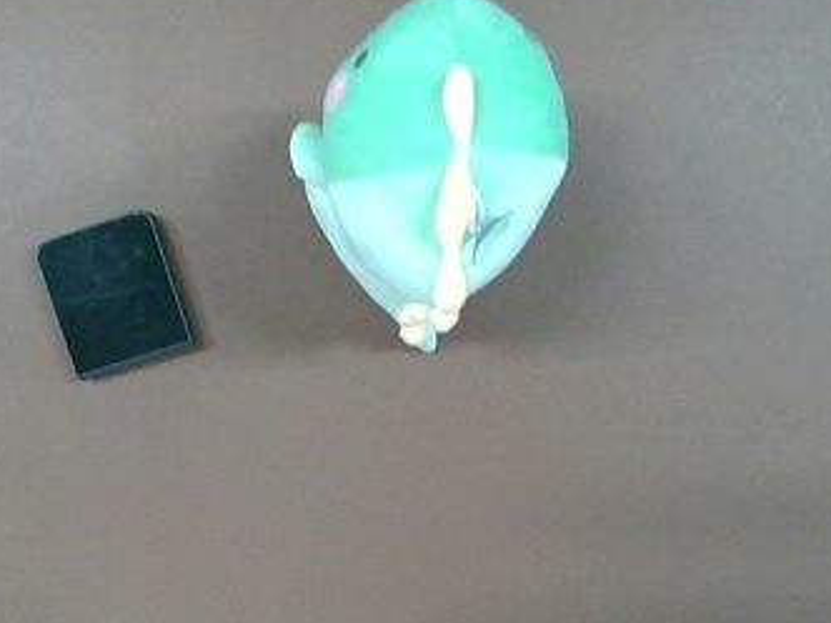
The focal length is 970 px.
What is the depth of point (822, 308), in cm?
54.4
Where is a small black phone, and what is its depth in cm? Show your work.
Position in the image: (113, 293)
Endpoints: (94, 227), (141, 367)
Size in pixels = √((141 - 94)² + (367 - 227)²) = 148 px
Actual size ≈ 8.6 cm
Depth = focal length · actual size / size in pixels = 970 · 8.6 / 148 = 56.4 cm
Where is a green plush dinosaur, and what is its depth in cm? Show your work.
Position in the image: (436, 156)
Endpoints: (338, 69), (527, 239)
Size in pixels = √((527 - 338)² + (239 - 69)²) = 254 px
Actual size ≈ 10.6 cm
Depth = focal length · actual size / size in pixels = 970 · 10.6 / 254 = 40.5 cm
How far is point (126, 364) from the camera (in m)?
0.575
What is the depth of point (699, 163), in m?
0.537
